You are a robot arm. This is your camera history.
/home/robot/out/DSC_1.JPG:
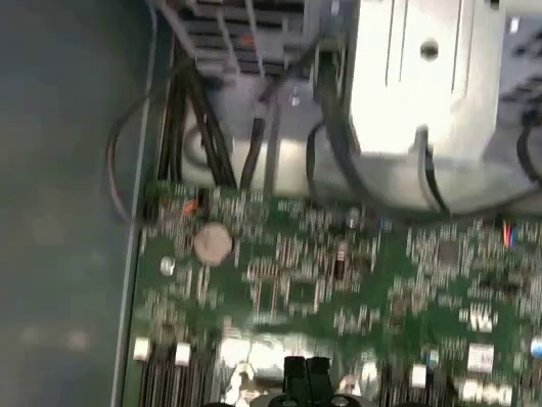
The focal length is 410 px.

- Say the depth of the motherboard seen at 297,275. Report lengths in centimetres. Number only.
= 21.1
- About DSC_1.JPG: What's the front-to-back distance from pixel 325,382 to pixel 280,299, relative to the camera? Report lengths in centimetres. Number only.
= 8.1
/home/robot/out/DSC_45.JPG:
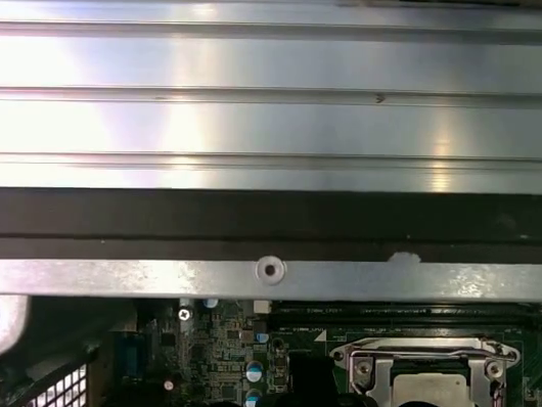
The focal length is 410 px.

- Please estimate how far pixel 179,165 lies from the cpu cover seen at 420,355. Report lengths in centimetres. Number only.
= 17.5
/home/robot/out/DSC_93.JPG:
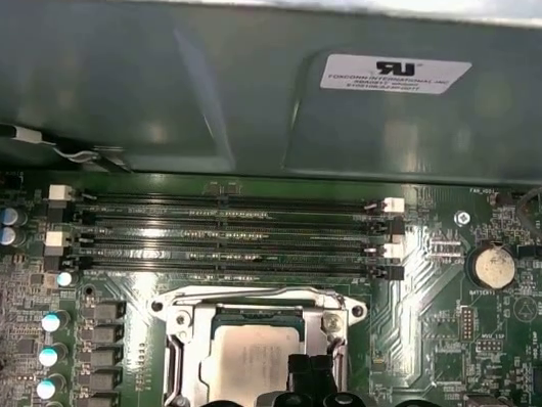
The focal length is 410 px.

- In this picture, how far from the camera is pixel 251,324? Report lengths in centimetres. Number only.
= 18.2
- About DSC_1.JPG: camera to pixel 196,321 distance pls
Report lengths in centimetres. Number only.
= 21.3
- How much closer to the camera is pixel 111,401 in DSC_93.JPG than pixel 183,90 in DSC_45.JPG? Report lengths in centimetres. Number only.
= 7.3
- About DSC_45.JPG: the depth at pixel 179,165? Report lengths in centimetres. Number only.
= 25.0
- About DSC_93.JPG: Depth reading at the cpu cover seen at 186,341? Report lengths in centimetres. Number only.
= 18.4
